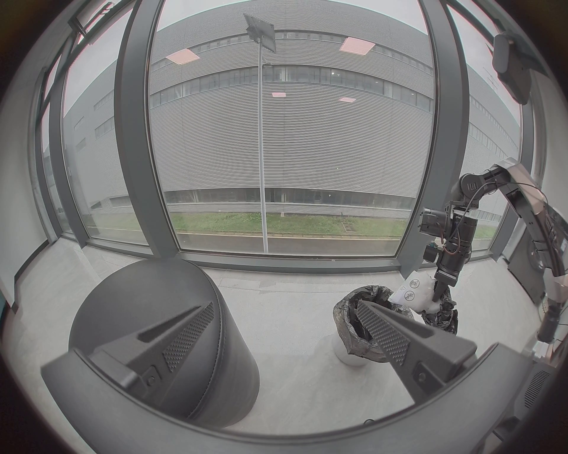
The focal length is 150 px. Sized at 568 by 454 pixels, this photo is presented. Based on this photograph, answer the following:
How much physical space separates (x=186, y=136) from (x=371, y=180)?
2.911 feet

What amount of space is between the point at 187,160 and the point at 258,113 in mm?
399

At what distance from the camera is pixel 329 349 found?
476 millimetres

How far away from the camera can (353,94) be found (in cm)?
47.1

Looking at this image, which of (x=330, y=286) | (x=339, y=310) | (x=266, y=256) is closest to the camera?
(x=339, y=310)

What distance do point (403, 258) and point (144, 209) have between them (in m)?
1.438

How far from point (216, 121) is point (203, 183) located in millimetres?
297

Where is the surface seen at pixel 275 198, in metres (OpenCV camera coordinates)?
(-0.038, -0.139, 0.714)

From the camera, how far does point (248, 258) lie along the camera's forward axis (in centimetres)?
85.4

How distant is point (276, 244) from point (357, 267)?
1.537 feet

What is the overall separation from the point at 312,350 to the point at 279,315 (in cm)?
19.8

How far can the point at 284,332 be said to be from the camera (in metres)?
0.541

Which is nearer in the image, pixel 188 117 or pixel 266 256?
pixel 188 117

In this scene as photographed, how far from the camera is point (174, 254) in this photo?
33.25 inches

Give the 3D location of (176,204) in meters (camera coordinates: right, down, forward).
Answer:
(-0.596, -0.132, 0.741)

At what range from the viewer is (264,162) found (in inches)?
24.92

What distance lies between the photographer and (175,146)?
23.25 inches

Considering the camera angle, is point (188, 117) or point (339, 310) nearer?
point (339, 310)

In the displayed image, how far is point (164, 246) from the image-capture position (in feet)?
2.447

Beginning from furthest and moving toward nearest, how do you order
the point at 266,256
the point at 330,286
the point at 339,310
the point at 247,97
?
the point at 266,256 > the point at 330,286 > the point at 247,97 > the point at 339,310

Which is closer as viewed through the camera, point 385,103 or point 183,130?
point 385,103

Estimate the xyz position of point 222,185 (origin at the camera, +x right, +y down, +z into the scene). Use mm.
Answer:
(-292, -203, 689)

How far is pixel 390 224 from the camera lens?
750 millimetres
